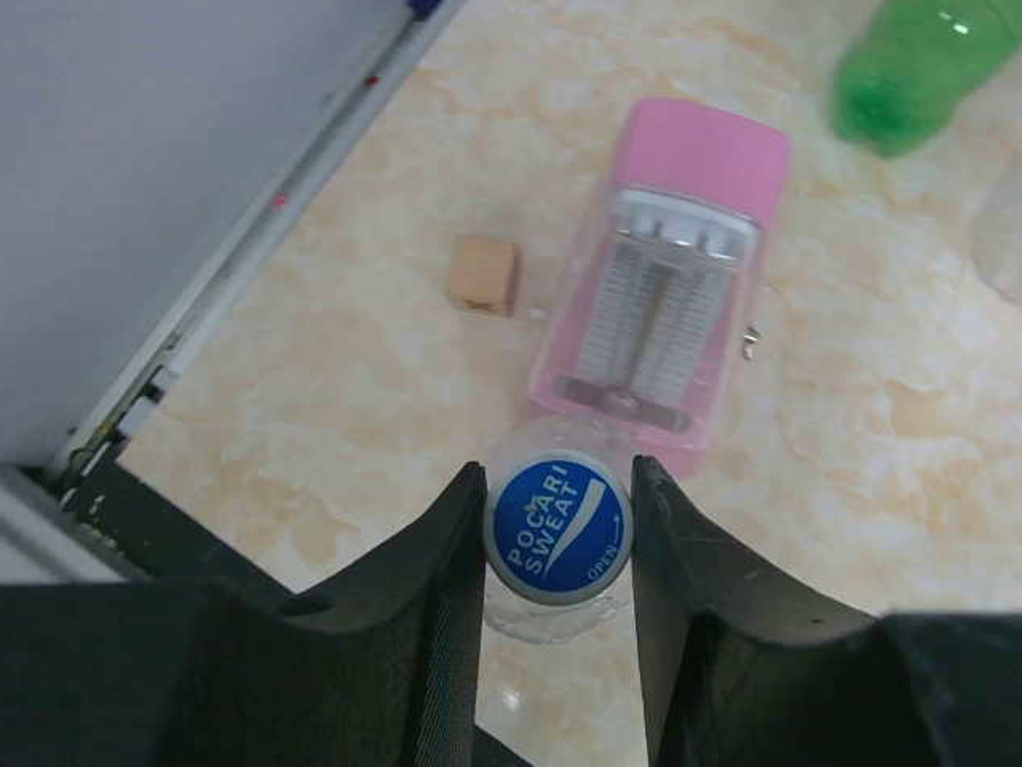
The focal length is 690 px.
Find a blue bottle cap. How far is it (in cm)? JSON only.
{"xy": [558, 528], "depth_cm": 12.8}
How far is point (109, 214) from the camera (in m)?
0.337
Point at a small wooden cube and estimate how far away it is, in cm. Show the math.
Position in the image: (483, 275)
Endpoints: (476, 310), (491, 238)
Size in the image = sqrt((491 - 476)**2 + (310 - 238)**2) = 74 px
True size ~ 3.5 cm
Depth = focal length * true size / size in the image = 690 * 3.5 / 74 = 32.6 cm
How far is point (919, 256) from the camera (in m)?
0.357
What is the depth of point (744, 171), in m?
0.155
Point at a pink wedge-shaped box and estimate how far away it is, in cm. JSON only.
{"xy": [666, 288], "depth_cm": 17.4}
